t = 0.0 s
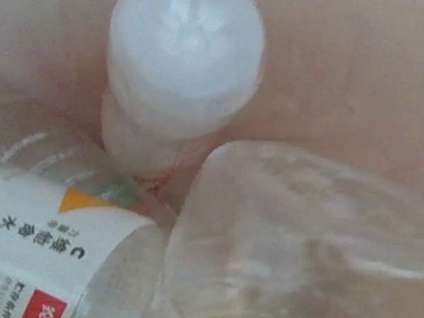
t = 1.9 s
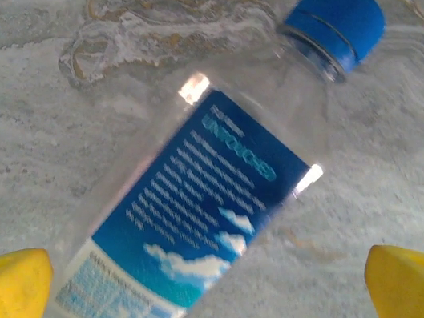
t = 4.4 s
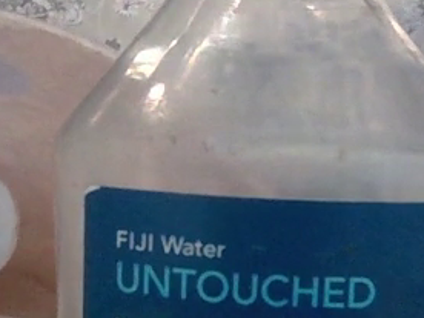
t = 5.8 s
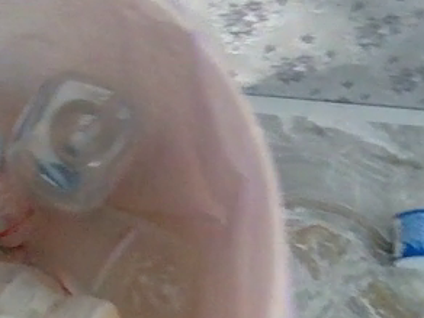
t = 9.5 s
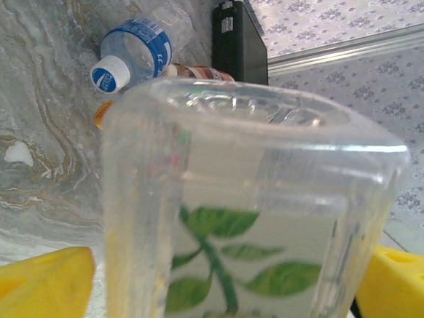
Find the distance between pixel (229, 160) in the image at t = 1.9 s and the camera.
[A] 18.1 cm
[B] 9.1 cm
[B]
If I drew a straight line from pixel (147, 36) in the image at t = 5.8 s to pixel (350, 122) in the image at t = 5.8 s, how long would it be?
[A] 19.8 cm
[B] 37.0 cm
[B]
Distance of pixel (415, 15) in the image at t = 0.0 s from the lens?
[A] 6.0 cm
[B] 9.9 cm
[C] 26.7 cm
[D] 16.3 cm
[D]
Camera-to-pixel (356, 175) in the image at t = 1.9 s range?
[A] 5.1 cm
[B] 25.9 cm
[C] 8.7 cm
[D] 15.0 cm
[D]
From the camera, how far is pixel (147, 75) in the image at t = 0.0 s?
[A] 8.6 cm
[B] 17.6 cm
[B]
